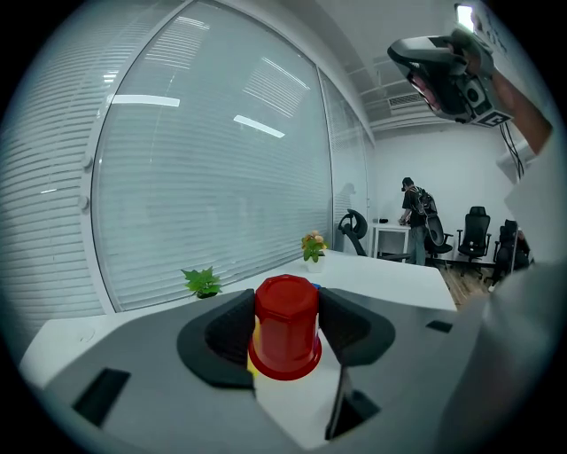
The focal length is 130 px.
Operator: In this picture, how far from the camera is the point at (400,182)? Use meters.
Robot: Depth: 2.027 meters.
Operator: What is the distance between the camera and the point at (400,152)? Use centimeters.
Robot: 193.9 centimeters from the camera.
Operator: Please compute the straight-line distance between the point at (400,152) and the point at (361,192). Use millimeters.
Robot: Straight line: 1929 millimeters.
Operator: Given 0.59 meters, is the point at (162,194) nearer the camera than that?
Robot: Yes
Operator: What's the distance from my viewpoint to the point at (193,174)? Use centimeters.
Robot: Looks like 31.6 centimeters.
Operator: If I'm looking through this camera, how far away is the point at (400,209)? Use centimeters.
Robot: About 208.7 centimeters.
